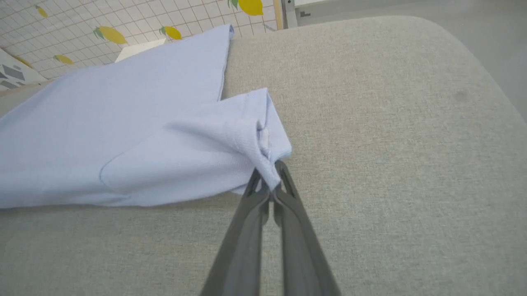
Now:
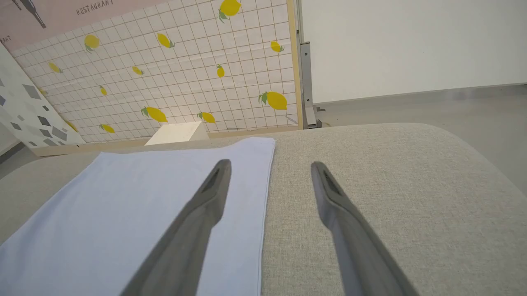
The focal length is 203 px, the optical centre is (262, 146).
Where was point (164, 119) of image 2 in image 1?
[123, 40]
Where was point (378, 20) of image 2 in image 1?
out of view
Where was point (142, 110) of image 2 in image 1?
[95, 31]
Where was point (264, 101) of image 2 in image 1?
[235, 5]
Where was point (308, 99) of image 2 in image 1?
[290, 1]
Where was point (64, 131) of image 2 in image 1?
[17, 69]
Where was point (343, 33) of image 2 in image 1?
out of view
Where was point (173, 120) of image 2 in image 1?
[133, 40]
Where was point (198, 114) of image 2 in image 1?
[160, 29]
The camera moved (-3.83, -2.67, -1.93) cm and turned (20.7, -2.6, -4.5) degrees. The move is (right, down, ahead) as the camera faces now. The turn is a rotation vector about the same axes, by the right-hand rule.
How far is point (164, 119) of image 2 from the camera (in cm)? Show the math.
Match in image 1: (123, 40)
Lens distortion: small
Corrected for the turn = (123, 40) rotated by (-20.7, 2.6, 4.5) degrees = (156, 115)
Parallax in x = 156 - 164 = -8 px, too small to triangulate
Estimated depth ~ 93.3 cm
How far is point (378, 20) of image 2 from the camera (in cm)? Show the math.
Match in image 1: out of view, so can't triangulate
Estimated depth ~ 72.2 cm
